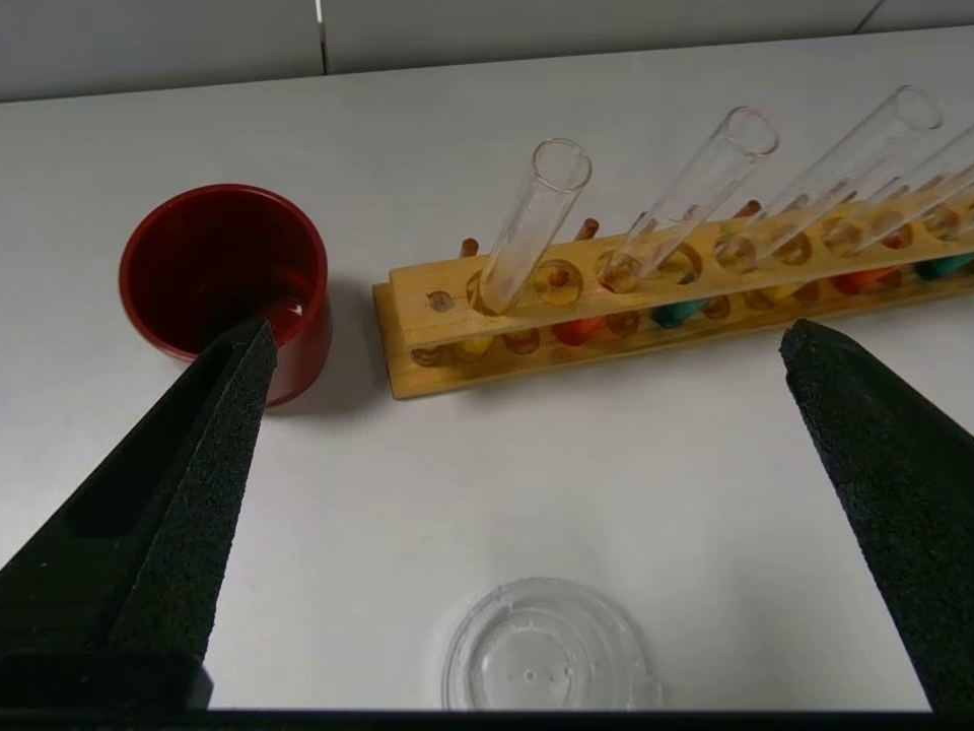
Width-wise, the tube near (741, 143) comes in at 1.9 centimeters.
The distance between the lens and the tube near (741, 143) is 20.4 centimeters.
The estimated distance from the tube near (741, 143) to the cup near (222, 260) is 23.5 centimeters.
